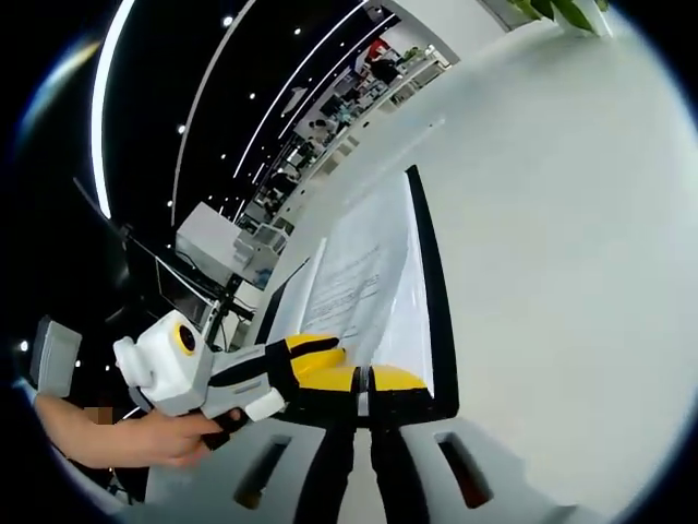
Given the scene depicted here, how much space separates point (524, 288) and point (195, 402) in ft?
0.779

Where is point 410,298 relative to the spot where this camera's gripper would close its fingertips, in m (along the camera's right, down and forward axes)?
(0.033, -0.039, 0.036)

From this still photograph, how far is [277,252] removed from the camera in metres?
3.497

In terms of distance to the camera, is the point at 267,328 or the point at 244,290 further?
the point at 244,290

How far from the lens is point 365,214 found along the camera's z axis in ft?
1.089

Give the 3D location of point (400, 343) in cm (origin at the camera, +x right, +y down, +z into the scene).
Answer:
(2.8, 5.0, 14.4)

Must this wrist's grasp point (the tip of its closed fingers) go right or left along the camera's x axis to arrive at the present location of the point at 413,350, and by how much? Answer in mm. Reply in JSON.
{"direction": "right", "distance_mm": 30}

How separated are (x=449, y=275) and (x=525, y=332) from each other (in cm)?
7.2

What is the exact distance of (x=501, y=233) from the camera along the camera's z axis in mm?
135

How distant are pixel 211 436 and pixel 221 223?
4.961 meters

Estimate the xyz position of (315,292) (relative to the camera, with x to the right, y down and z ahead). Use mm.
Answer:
(-59, 34, 313)

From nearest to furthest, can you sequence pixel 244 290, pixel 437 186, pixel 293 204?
pixel 437 186 → pixel 244 290 → pixel 293 204

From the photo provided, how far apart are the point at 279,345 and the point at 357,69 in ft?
17.790

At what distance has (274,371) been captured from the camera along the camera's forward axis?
166mm

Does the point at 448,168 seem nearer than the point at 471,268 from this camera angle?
No

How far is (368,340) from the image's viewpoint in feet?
0.565

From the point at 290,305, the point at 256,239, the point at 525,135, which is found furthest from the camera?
the point at 256,239

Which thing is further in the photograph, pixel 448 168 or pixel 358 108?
pixel 358 108

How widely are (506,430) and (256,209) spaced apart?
550.5cm

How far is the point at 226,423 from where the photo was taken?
0.464 feet

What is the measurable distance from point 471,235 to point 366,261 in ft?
0.393

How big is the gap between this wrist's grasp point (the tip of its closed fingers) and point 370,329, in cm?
5.5

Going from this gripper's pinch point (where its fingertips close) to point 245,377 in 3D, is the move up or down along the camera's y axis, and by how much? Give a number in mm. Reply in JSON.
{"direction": "down", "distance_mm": 35}

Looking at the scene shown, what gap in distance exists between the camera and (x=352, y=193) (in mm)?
501

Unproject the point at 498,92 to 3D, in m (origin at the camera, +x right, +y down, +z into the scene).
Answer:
(0.216, -0.269, 0.226)

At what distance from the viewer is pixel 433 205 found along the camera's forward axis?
0.219 metres

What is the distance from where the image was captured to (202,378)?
142 millimetres
